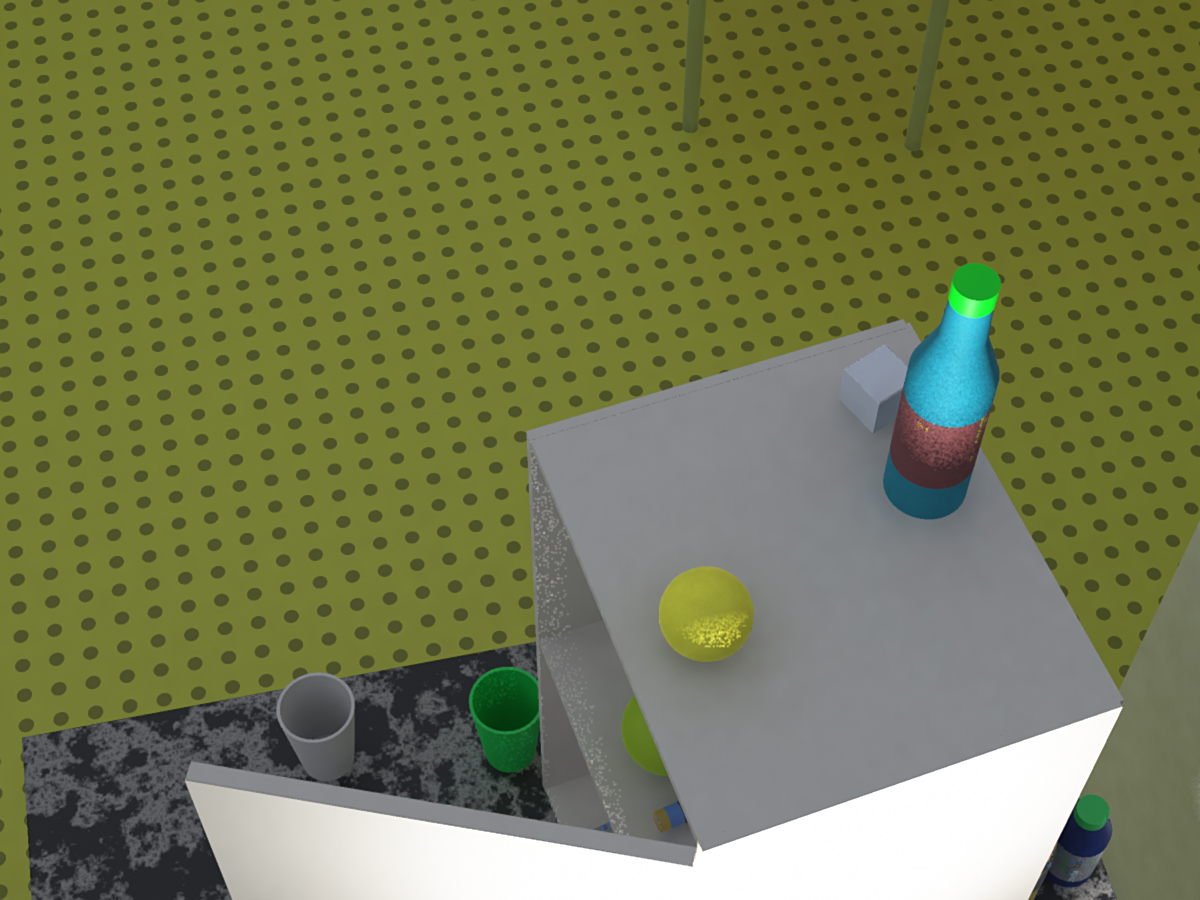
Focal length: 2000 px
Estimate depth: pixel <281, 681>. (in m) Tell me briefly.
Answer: 2.84 meters or so.
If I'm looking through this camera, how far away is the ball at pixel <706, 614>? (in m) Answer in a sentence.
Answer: It's roughly 1.31 meters from the lens.
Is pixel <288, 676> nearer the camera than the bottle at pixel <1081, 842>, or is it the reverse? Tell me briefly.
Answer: The bottle at pixel <1081, 842>, I think.
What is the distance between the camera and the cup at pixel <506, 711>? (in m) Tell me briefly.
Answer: 1.98 meters from the camera.
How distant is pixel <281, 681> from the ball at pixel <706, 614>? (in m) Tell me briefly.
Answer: 1.63 meters
